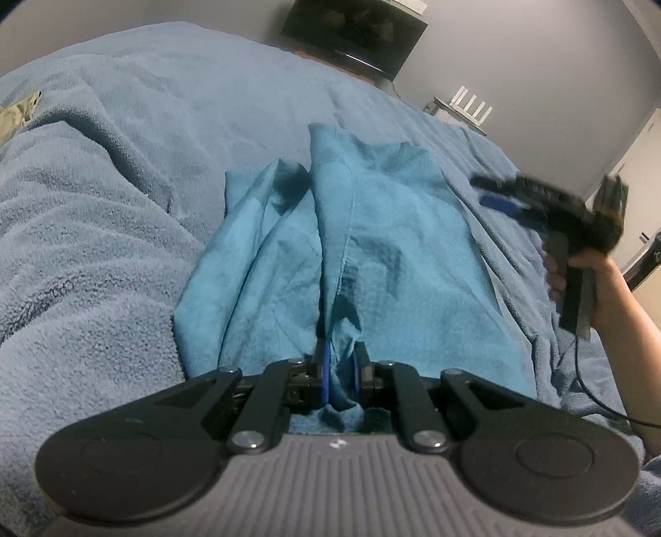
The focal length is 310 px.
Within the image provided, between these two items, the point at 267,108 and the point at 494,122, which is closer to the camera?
the point at 267,108

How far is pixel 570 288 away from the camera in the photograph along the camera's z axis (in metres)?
0.236

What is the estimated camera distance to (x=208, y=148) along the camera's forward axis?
34.1 centimetres

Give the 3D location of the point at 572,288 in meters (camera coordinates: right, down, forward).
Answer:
(0.229, 0.012, 0.233)

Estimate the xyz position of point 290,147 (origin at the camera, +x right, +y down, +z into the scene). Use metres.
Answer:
(-0.068, -0.190, 0.427)

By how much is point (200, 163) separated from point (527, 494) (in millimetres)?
379

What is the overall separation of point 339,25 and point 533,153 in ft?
5.464

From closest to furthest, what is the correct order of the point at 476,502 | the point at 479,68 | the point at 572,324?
the point at 476,502 → the point at 572,324 → the point at 479,68

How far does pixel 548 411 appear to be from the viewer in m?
0.060

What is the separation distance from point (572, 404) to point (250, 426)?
52.1 cm

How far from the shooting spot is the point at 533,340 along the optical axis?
42.4 cm

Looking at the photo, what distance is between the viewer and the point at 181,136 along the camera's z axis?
1.085 feet

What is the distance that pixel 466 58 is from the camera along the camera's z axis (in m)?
1.486

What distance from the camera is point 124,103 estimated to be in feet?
1.038

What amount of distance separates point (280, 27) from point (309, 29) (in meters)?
0.250

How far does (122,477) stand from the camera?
41mm

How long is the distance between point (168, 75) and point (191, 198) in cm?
39.2

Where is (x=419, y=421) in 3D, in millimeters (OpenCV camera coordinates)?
(20, 36, 68)

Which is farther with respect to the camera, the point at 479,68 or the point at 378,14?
the point at 479,68

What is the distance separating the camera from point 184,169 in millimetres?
297

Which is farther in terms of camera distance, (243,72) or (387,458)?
(243,72)

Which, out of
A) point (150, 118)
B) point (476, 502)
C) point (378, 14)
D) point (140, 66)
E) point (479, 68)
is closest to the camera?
point (476, 502)

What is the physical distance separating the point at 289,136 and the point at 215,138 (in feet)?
0.428
